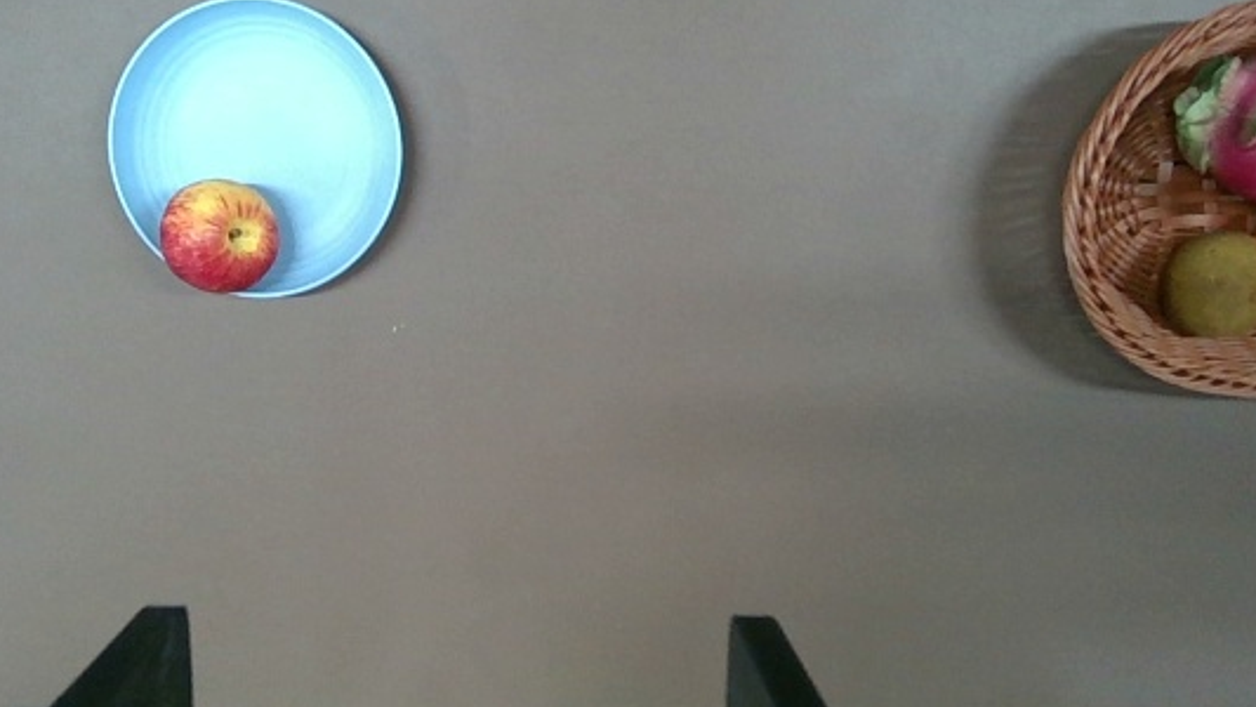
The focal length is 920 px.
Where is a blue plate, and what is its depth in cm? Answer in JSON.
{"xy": [246, 88], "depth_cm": 61.9}
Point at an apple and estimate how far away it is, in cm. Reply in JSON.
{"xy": [220, 234], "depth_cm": 58.5}
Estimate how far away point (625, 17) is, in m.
0.610
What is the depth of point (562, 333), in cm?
64.8
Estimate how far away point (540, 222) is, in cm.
63.6
